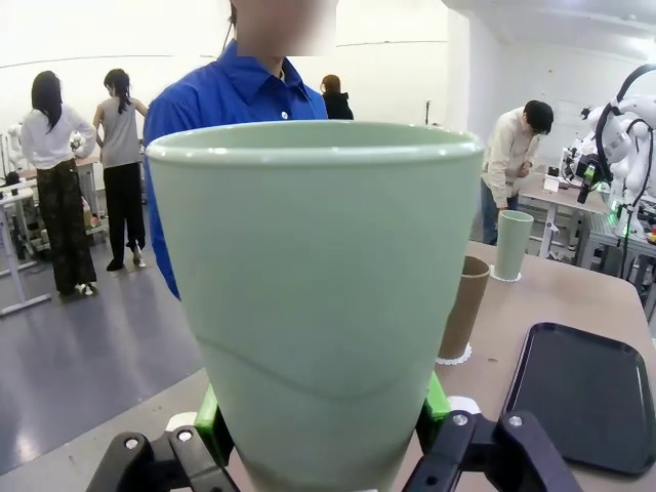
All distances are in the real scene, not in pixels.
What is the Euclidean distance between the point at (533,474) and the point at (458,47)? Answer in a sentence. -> The Euclidean distance from the point at (533,474) to the point at (458,47) measures 4.20 m.
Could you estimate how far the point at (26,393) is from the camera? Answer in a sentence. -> The camera is separated from the point at (26,393) by 1.42 m.
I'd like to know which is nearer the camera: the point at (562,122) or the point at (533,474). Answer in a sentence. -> Between the point at (562,122) and the point at (533,474), the lens is nearest to the point at (533,474).
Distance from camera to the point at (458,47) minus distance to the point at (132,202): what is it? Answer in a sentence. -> Subtracting the depth of the point at (132,202) from that of the point at (458,47) gives 0.57 m.
